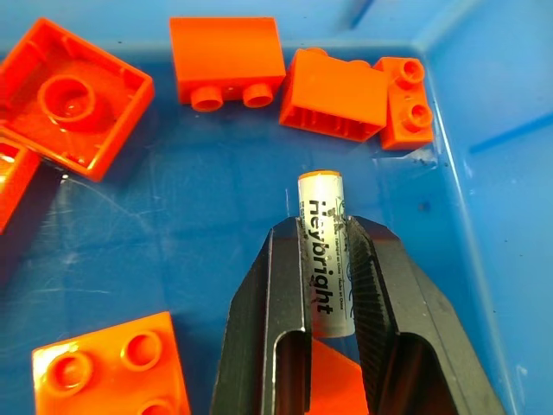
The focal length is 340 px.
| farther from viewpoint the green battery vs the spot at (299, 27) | Not in view. |
| the battery distance from viewpoint | 101 millimetres. |
| depth at the spot at (345, 24) | 129 millimetres. |
